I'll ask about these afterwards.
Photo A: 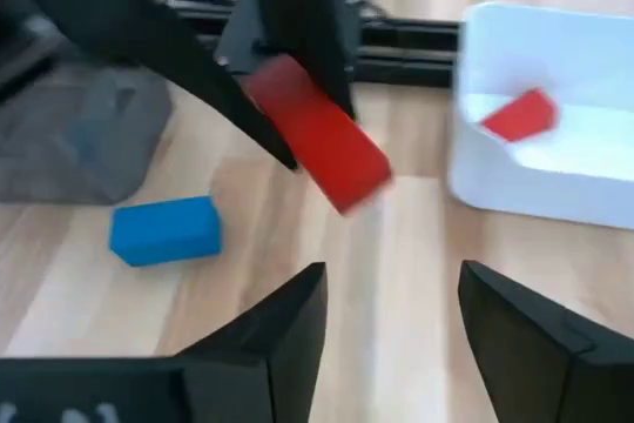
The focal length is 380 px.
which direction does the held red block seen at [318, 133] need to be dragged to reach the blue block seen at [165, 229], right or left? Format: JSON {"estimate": "left"}
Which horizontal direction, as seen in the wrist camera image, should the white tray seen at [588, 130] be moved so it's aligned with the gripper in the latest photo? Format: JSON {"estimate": "left"}
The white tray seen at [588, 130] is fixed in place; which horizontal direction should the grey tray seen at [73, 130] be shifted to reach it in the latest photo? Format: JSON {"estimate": "right"}
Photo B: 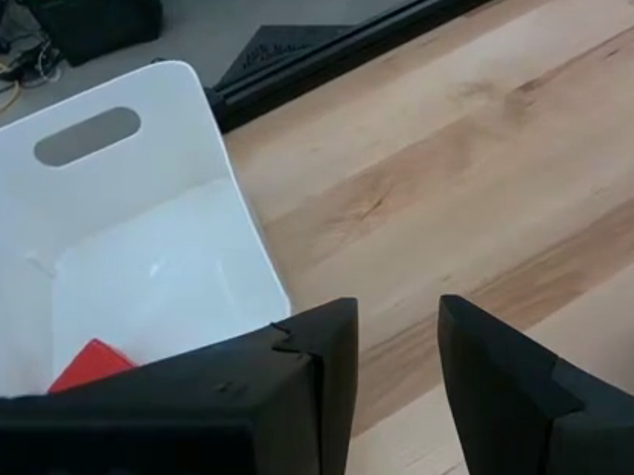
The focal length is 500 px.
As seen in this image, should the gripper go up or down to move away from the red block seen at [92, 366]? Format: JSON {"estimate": "up"}
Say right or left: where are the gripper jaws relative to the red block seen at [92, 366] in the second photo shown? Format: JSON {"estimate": "right"}
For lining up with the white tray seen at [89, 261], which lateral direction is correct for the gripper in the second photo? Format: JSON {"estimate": "left"}
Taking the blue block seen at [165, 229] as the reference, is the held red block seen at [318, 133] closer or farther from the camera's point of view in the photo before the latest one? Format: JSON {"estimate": "closer"}
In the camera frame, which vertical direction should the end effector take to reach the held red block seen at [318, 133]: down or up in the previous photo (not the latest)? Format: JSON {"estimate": "up"}
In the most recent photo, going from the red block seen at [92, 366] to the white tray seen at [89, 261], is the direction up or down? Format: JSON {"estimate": "up"}
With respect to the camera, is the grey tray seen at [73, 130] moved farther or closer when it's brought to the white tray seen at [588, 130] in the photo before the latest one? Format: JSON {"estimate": "farther"}
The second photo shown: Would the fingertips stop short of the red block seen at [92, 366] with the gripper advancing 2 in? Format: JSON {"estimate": true}
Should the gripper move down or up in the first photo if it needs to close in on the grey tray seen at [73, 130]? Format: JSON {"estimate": "up"}
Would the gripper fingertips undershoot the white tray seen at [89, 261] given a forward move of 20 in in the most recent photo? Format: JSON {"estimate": false}
